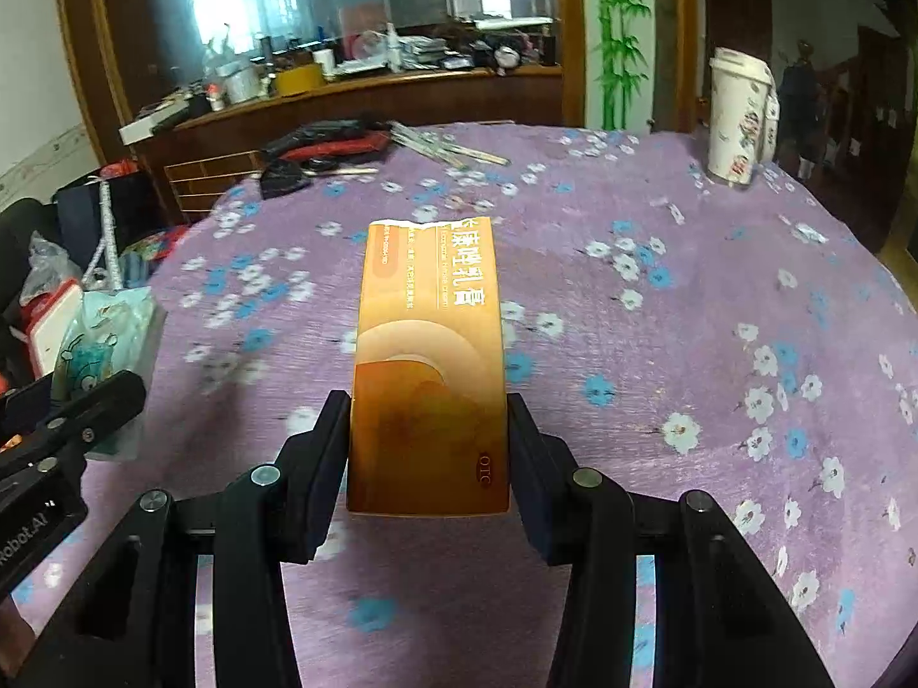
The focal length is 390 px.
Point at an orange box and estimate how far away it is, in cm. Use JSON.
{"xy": [430, 370], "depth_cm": 11.3}
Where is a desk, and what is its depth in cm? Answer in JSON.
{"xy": [717, 370], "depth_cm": 19.5}
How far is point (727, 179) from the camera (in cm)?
38.2
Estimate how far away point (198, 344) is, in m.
0.270
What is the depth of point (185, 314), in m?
0.300
